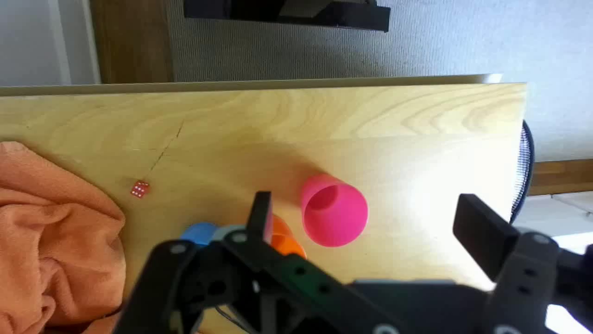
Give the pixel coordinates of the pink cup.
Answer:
(335, 214)

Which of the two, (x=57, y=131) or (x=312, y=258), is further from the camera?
(x=312, y=258)

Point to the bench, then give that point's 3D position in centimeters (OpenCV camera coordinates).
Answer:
(417,111), at (15.7, -7.6, 45.1)

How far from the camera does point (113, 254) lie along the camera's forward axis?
40.7 centimetres

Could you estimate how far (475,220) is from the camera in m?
0.141

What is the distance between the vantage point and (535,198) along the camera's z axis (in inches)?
60.67

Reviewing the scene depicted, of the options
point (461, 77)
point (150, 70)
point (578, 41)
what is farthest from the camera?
point (578, 41)

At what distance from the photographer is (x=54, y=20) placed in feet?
2.922

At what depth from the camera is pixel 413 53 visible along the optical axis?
123.9 cm

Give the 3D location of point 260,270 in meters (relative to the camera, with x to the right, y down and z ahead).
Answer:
(-0.010, 0.028, 0.093)

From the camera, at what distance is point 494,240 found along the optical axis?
128mm

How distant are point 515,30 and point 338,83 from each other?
46.86 inches

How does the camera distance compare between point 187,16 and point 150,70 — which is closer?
point 187,16

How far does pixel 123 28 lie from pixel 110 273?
0.950 m

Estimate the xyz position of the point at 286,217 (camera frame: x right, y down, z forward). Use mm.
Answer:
(-17, 67, 462)

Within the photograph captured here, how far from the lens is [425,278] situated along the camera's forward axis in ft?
1.699

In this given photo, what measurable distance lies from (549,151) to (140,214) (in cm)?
163.6

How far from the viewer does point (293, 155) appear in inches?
17.42

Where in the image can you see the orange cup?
(284, 237)

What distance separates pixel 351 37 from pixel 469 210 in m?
1.154
